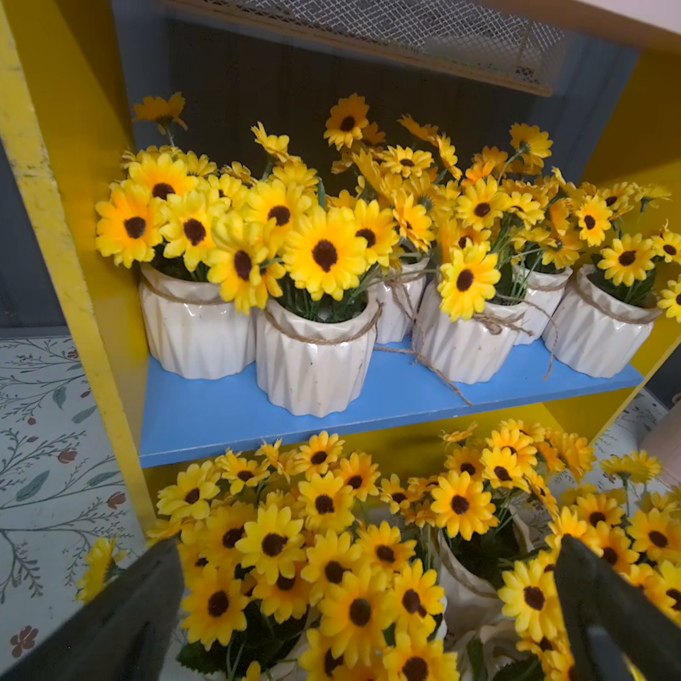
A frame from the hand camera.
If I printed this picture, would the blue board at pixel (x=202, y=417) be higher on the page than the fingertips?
Yes
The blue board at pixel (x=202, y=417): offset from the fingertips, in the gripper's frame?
118 mm left / 82 mm down / 158 mm forward
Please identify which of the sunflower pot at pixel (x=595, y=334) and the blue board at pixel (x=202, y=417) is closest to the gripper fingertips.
The blue board
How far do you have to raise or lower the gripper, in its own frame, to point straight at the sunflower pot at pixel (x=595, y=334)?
77 mm down
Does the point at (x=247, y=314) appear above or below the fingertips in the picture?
Above
